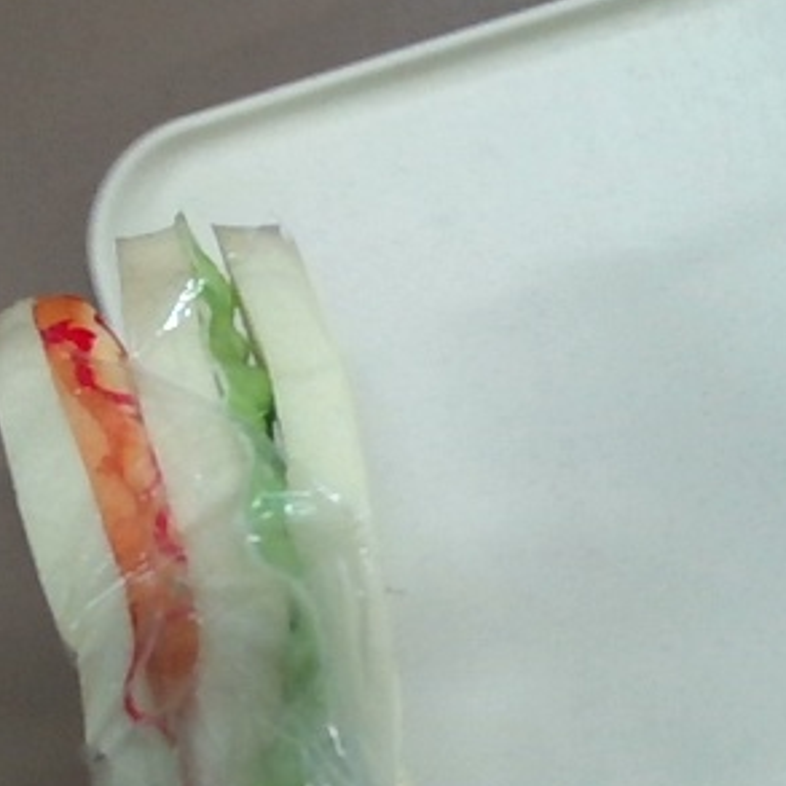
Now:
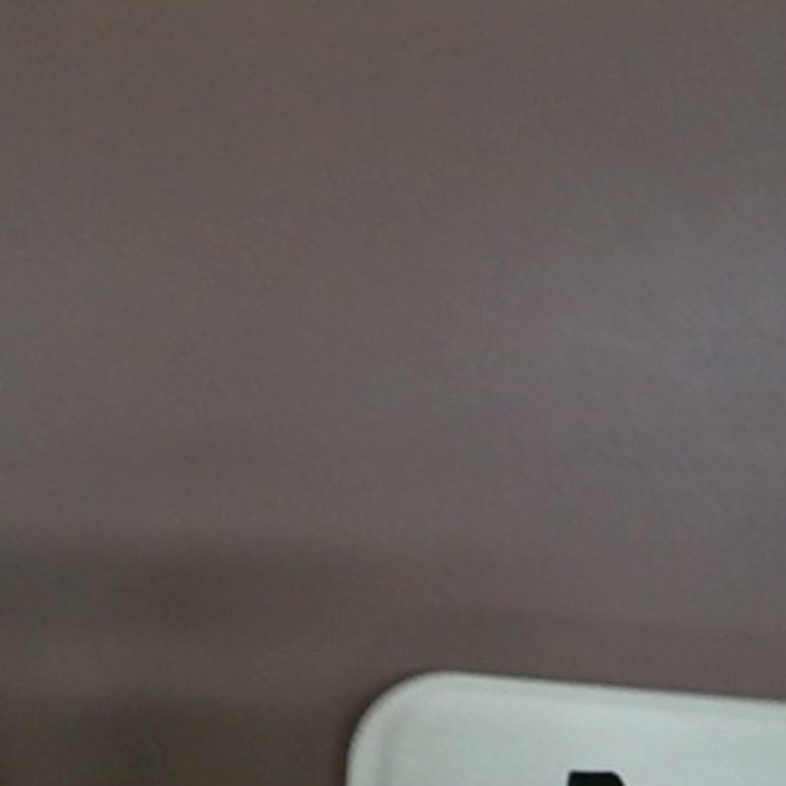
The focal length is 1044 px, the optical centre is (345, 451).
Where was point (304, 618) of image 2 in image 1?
[3, 158]
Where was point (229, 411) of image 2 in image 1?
out of view
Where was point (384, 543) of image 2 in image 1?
[59, 31]
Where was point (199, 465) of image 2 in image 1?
out of view
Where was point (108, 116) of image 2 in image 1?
out of view
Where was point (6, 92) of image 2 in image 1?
out of view
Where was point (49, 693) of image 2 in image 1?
out of view
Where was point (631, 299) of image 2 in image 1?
out of view
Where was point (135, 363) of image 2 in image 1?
out of view
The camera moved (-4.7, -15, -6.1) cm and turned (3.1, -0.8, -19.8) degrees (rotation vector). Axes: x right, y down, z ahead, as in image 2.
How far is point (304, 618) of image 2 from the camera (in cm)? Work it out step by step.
In image 1: (3, 158)
Lens distortion: small
Without the rotation = (3, 158) rotated by (-3.1, 0.8, 19.8) degrees = (131, 125)
Parallax in y = 125 - 618 = -493 px
Pixels from centre = 125 - 451 = -326 px
Depth = (focal length × move down - pixels from centre × move ahead) / parallax = (1044 × (-15) - (-326) × (-6.1)) / (-493) = (-15660 - 1988.6) / (-493) = -17648.6 / (-493) = 35.8 cm
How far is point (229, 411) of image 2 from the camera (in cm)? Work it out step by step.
In image 1: out of view, so can't triangulate
Estimated depth ≈ 35.7 cm
